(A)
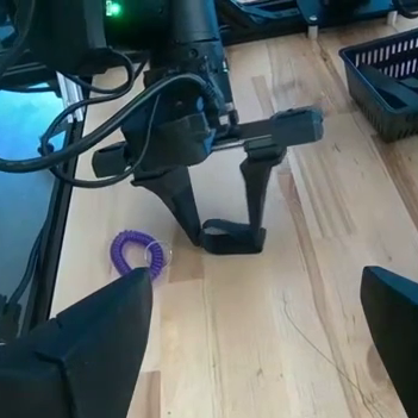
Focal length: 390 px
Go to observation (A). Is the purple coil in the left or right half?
Left

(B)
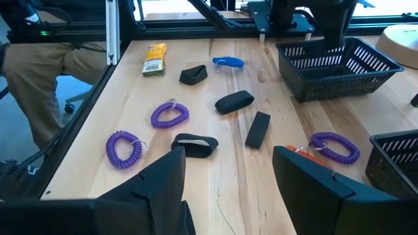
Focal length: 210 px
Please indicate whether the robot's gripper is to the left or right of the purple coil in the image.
Left

